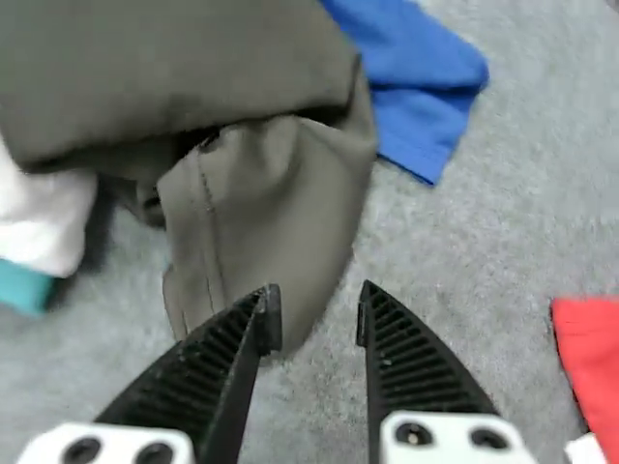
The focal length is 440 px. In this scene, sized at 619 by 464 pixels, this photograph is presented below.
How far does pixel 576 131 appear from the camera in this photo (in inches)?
10.20

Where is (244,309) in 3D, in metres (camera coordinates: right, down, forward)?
(-0.015, 0.022, 0.117)

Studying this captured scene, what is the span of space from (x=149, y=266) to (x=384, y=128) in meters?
0.133

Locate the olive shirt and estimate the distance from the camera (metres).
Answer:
[262, 203], 0.168 metres

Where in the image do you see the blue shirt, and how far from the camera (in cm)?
(416, 78), 22.9 cm

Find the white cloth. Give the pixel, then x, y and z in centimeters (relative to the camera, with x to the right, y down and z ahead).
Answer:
[39, 222], at (-9.0, -0.1, 15.4)

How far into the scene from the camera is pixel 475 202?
0.753 ft

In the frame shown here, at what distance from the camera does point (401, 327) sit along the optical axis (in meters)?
0.109

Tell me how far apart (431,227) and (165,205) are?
5.21 inches

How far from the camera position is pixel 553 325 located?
8.61 inches

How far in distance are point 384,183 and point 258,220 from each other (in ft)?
0.267

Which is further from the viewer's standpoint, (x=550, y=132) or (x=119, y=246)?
(x=550, y=132)

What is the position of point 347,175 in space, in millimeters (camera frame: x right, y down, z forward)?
(21, -22, 189)

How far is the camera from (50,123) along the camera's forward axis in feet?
0.447

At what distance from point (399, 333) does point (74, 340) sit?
131mm

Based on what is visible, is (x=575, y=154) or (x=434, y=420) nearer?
(x=434, y=420)

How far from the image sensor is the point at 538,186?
0.241 m

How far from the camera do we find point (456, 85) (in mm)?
235

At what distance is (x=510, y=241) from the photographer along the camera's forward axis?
0.227 meters

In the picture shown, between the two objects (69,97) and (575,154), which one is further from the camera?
(575,154)
